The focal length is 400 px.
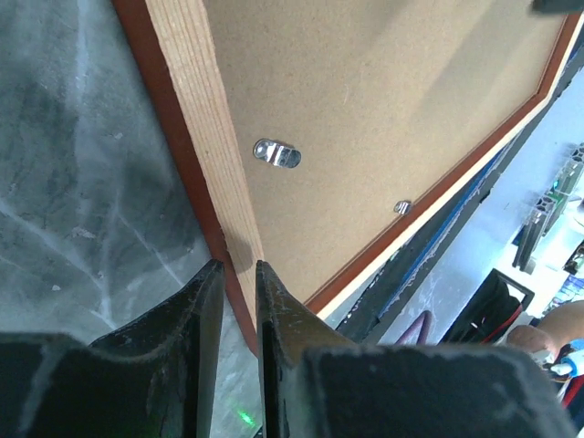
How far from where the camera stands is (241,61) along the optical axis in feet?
0.386

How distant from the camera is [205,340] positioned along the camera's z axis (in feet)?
0.328

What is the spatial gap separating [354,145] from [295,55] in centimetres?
6.3

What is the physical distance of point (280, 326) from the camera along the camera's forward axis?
0.276ft

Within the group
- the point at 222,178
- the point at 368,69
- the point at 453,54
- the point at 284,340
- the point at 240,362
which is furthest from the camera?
the point at 240,362

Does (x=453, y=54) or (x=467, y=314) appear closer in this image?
(x=453, y=54)

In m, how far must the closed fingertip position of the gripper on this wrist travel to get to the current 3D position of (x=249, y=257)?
0.008

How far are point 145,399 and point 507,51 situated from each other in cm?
29.2

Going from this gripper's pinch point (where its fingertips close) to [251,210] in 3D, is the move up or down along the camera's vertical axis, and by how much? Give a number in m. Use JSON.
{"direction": "up", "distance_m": 0.021}

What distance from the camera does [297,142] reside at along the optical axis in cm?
15.6

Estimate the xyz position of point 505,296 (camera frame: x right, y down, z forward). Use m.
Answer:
(0.567, 0.206, 1.099)

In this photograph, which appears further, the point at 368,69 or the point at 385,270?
the point at 385,270

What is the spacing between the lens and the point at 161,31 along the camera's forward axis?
0.276 feet

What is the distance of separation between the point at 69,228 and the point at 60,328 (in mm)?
39

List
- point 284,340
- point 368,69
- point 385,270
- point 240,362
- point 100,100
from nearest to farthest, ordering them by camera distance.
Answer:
1. point 284,340
2. point 100,100
3. point 368,69
4. point 240,362
5. point 385,270

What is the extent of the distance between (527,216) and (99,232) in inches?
33.14

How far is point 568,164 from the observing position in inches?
31.65

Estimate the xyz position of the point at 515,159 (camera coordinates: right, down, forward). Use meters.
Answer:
(0.246, -0.066, 0.460)

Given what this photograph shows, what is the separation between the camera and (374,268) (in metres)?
0.258

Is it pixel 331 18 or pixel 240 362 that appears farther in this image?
pixel 240 362

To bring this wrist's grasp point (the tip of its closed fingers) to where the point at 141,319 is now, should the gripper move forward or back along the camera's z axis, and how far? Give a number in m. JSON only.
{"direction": "back", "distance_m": 0.062}

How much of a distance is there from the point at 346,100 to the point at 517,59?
18.4 cm

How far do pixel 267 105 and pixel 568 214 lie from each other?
110.2 cm

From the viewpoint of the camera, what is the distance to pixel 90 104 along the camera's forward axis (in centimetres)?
9.9

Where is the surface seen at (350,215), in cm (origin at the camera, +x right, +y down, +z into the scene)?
(3.1, -0.2, 21.7)

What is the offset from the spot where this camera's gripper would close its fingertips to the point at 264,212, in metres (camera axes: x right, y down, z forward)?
(0.009, -0.021, 0.015)

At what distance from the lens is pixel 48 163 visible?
0.321ft
